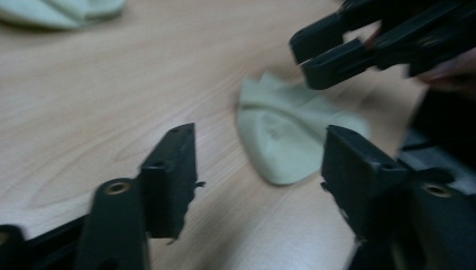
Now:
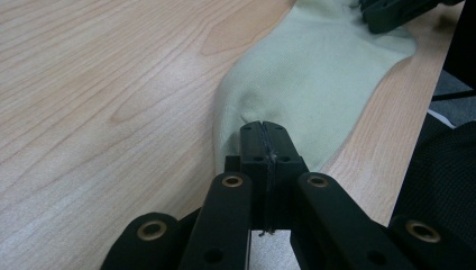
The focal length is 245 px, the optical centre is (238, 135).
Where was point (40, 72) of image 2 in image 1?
[145, 85]
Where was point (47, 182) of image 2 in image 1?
[150, 147]
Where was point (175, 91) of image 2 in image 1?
[227, 108]
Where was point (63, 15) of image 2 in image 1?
[158, 54]
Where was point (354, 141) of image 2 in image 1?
hidden
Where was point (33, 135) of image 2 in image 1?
[141, 119]
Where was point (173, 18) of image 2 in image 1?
[225, 65]
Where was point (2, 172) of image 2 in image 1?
[125, 137]
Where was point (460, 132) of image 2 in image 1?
[429, 171]
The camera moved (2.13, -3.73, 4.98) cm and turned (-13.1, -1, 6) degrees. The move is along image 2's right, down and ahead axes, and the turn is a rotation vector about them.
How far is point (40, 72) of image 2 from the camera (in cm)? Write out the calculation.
In image 1: (145, 85)
Lens distortion: small
Without the rotation = (145, 85) rotated by (13.1, 1, -6) degrees = (135, 34)
Disparity in x = 135 - 40 = 95 px
Pixels from centre = 135 - 238 = -103 px
Depth = (focal length * move right - pixels from centre * move ahead) / disparity = (245 * 2.13 - (-103) * 4.98) / 95 = (521.85 - (-512.94)) / 95 = 1034.79 / 95 = 10.9 cm
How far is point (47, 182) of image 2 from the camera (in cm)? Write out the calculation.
In image 1: (150, 147)
Lens distortion: small
Without the rotation = (150, 147) rotated by (13.1, 1, -6) degrees = (153, 100)
Disparity in x = 153 - 47 = 106 px
Pixels from centre = 153 - 238 = -85 px
Depth = (focal length * move right - pixels from centre * move ahead) / disparity = (245 * 2.13 - (-85) * 4.98) / 106 = (521.85 - (-423.3)) / 106 = 945.15 / 106 = 8.9 cm
